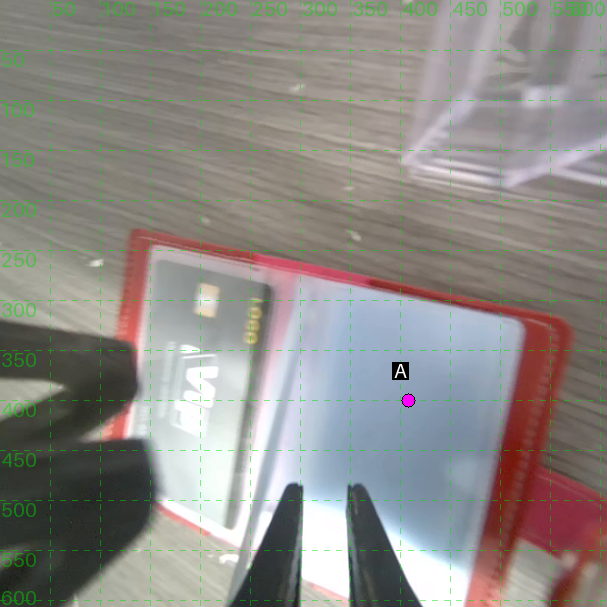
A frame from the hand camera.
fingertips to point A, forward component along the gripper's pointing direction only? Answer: 0.020 m
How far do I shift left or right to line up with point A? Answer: Right 0.026 m
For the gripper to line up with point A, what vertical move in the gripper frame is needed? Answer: Up 0.016 m
